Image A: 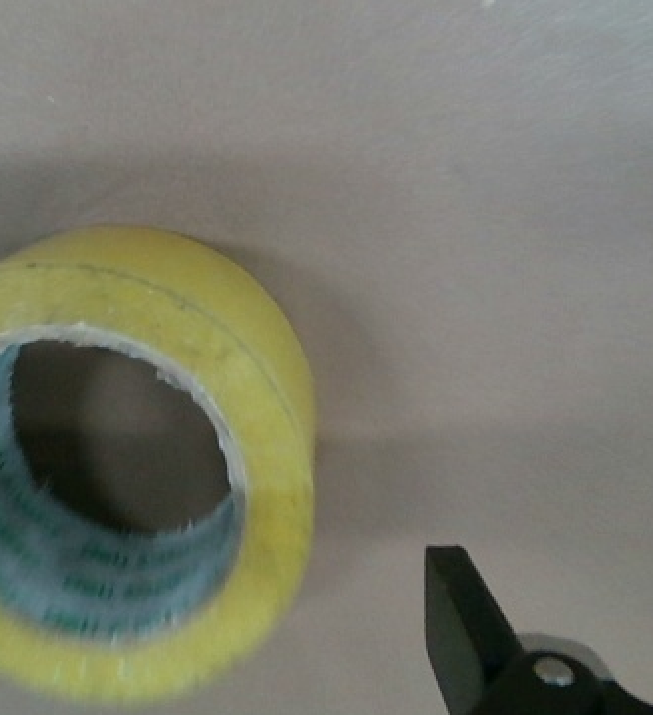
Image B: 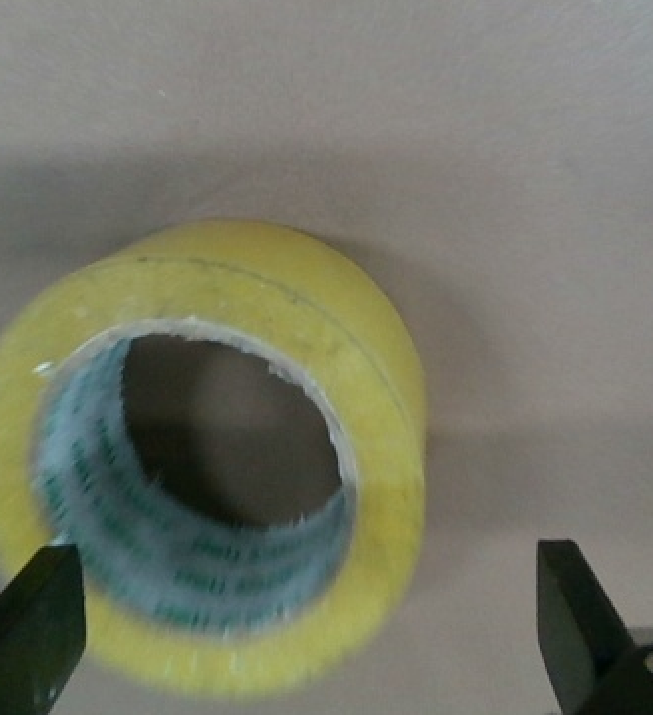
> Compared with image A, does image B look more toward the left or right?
left
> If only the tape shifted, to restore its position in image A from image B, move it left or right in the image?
left
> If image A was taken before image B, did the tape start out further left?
yes
